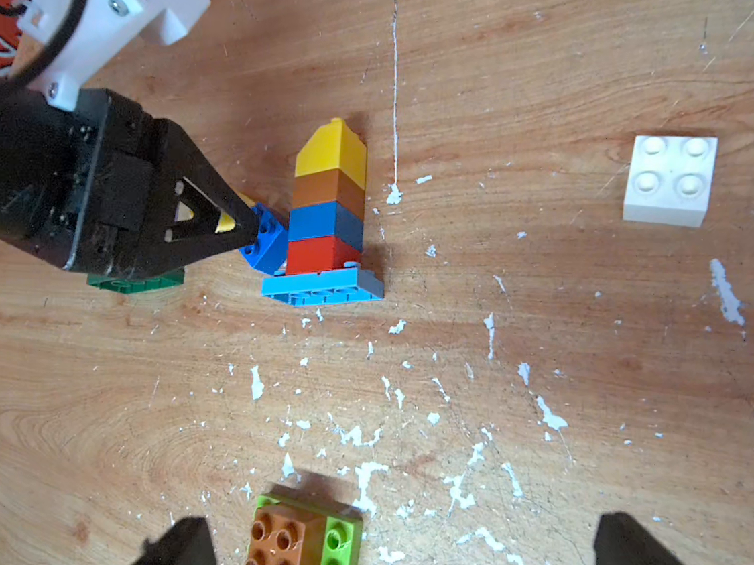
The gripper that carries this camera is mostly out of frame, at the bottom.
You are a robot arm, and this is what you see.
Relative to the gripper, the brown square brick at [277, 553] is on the left.
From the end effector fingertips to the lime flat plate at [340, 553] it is 0.157 m.
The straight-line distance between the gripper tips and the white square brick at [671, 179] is 0.181 m.
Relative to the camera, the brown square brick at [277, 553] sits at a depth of 0.222 m.
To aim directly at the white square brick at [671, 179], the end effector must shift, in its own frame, up.
